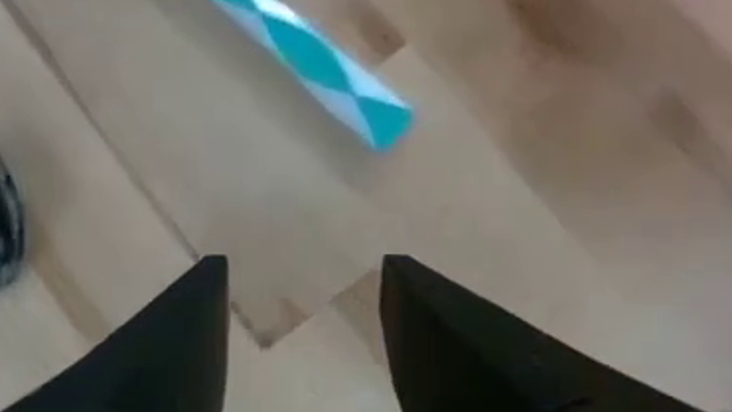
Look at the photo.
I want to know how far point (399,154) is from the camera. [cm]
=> approximately 18.2 cm
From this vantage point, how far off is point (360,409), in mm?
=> approximately 185 mm
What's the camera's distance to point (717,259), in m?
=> approximately 0.181 m
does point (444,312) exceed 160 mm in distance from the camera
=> no
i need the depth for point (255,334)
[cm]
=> approximately 18.5 cm
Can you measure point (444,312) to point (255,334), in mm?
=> approximately 109 mm
